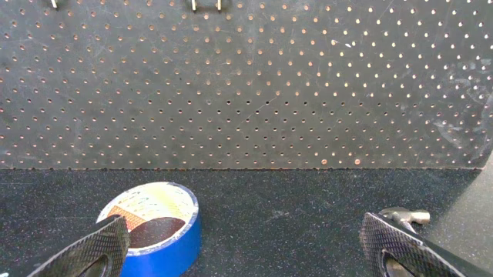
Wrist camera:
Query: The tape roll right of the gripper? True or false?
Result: false
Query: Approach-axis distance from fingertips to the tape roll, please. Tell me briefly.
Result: 14.0 cm from the fingertips.
